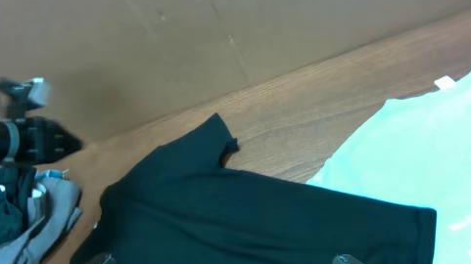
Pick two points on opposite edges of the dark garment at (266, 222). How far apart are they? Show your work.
Real span: about 63.0 cm
Opposite edges: (99, 222), (435, 222)
Span in pixels = 435 - 99 = 336 px
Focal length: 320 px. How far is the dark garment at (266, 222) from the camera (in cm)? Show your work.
Distance from the camera = focal length * real span / span in pixels = 320 * 63.0 / 336 = 60.0 cm
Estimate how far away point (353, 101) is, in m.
0.629
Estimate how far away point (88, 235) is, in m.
0.696
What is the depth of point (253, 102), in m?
0.728
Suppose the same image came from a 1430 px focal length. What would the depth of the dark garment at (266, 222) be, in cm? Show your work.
Distance from the camera = focal length * real span / span in pixels = 1430 * 63.0 / 336 = 268.1 cm
